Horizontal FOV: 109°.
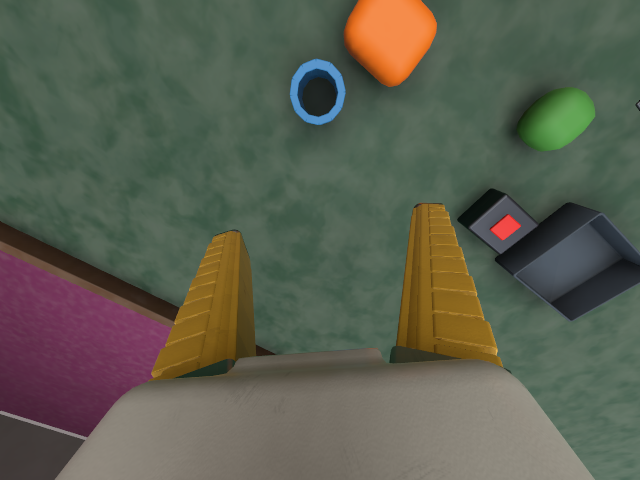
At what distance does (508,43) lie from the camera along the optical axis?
243mm

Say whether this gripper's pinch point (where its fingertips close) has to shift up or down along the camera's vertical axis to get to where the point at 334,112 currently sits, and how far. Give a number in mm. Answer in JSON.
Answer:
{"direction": "up", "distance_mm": 130}

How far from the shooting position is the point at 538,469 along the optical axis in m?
0.029

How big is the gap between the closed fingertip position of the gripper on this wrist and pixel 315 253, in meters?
0.205

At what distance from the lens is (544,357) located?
46.1 centimetres

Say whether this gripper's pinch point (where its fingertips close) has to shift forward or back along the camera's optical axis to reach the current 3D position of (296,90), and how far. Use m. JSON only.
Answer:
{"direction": "forward", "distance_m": 0.063}

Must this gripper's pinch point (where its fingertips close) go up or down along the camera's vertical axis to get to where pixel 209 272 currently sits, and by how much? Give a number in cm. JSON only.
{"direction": "down", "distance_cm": 2.1}

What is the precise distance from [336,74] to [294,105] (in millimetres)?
50

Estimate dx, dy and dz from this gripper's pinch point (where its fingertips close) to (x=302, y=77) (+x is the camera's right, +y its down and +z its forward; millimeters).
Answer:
(-22, -158, 58)

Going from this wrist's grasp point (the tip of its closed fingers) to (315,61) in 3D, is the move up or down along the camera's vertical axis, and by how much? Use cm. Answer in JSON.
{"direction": "up", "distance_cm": 16.8}

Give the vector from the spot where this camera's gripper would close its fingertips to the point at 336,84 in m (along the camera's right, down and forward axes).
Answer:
(0.012, -0.152, 0.060)

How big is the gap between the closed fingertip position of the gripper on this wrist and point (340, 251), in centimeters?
20.2

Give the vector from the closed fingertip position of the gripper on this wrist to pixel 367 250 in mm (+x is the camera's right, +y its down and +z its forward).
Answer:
(72, 21, 196)

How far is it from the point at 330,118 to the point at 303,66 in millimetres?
53

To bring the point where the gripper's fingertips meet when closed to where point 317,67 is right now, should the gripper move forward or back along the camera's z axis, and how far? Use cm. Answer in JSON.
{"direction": "forward", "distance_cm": 5.4}

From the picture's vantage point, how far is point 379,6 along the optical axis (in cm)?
20.0

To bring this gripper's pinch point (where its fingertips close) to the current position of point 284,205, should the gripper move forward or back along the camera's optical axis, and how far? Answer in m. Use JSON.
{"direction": "forward", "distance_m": 0.167}

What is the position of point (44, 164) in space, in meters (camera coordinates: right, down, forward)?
(-0.390, -0.107, 0.322)

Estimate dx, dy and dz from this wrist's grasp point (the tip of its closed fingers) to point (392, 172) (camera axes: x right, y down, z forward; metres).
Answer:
(0.094, -0.087, 0.139)

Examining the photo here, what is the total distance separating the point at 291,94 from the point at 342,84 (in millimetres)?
52
